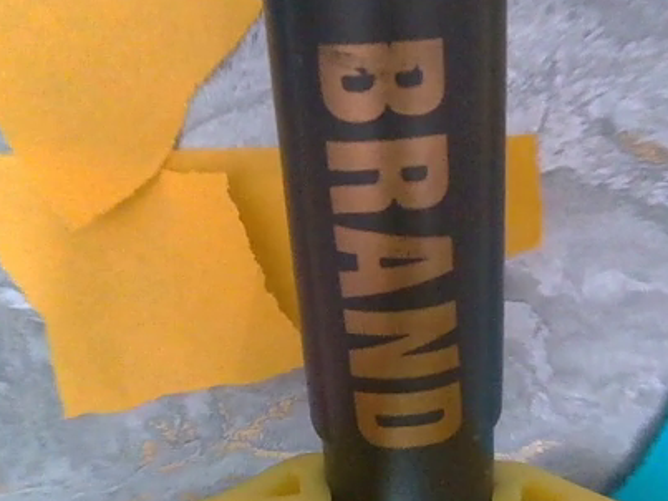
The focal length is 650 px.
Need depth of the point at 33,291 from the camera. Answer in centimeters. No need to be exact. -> 12 cm
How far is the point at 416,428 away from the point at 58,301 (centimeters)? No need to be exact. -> 8 cm
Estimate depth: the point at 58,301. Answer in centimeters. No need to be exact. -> 12 cm
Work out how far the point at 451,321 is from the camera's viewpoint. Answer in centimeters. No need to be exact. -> 6 cm
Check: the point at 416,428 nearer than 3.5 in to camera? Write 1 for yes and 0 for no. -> 1
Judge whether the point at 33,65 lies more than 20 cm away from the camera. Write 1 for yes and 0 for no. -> 0
